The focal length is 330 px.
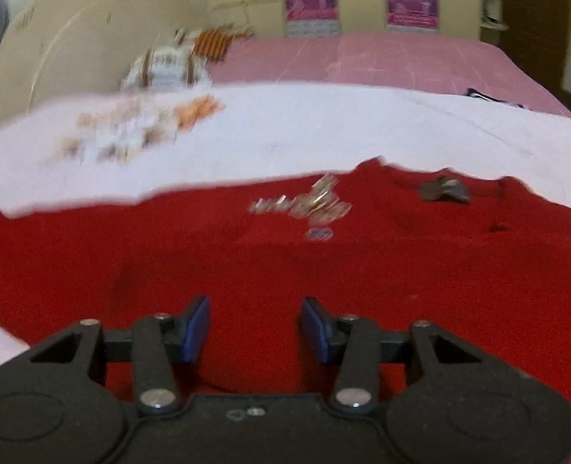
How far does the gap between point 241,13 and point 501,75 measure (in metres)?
1.96

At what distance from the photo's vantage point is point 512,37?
2.03 m

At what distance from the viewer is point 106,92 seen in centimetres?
126.1

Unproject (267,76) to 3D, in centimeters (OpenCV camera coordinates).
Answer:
(-6.7, -65.6, 129.8)

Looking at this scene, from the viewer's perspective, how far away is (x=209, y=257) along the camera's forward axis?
0.17 m

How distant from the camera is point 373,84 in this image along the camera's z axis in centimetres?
98.3

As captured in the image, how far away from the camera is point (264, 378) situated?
124 mm

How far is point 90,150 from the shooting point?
353mm

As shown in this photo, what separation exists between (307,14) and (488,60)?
1.44 metres

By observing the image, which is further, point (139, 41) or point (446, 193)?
point (139, 41)

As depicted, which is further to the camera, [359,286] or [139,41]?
[139,41]

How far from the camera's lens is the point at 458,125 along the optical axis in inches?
12.55

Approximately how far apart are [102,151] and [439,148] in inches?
14.66

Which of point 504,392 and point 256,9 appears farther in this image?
point 256,9

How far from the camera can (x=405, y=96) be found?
1.220 feet

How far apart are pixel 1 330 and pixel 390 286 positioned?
0.27 m

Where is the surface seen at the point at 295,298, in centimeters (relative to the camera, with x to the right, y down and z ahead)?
(0.5, 3.1, 15.2)

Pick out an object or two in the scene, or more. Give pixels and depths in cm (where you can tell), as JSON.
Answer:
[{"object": "cream headboard", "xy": [79, 25], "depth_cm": 101.6}, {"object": "patterned pillow", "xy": [168, 65], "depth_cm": 117.8}, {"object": "pale pink sheet", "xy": [311, 132], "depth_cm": 32.5}, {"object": "pink bed", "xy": [378, 56], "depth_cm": 122.8}, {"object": "small red garment", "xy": [222, 243]}]
